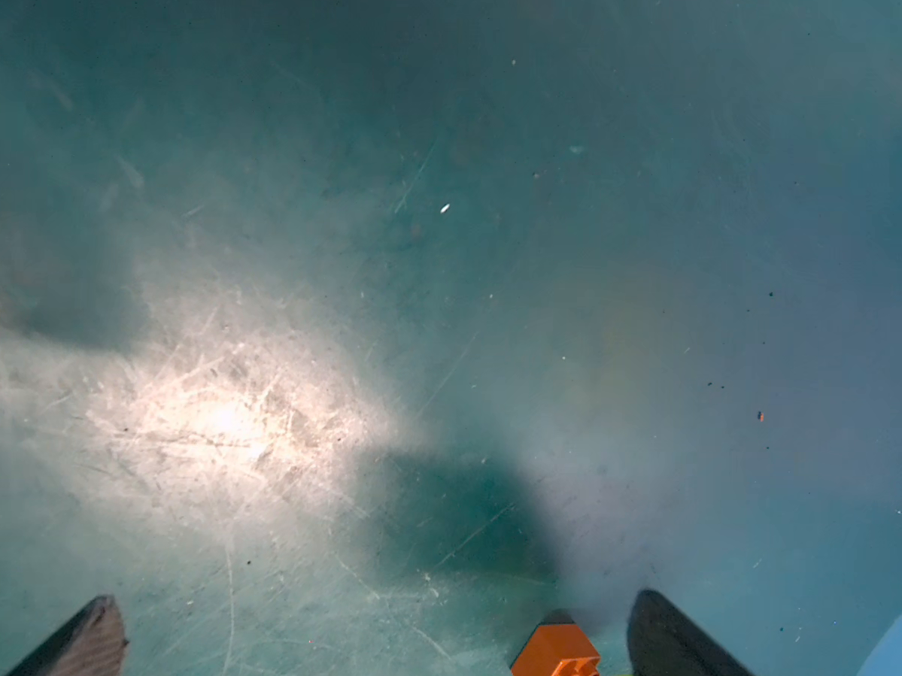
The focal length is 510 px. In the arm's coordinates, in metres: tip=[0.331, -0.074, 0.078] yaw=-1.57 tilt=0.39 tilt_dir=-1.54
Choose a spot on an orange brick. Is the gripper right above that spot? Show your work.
Orange brick: at (554, 674)
Where the gripper would land: (295, 391)
Error right in the image ≈ 0.114 m
Error up in the image ≈ -0.181 m
Image right, in the arm's axes = (cos(yaw), sin(yaw)) = (cos(-1.57), sin(-1.57)) = (0.001, -1.000)
Image up, in the arm's axes = (-sin(yaw), cos(yaw)) = (1.000, 0.001)
Move = error right × image right + error up × image up = 0.114 × (0.001, -1.000) + (-0.181) × (1.000, 0.001) = (-0.181, -0.114) m
New position = tip + move = (0.331, -0.074) + (-0.181, -0.114) = (0.150, -0.188) m
Distance to move = √((-0.181)² + (-0.114)²) = 0.214 m
Lined up (within 0.02 m)? 0.214 ≥ 0.02, so no
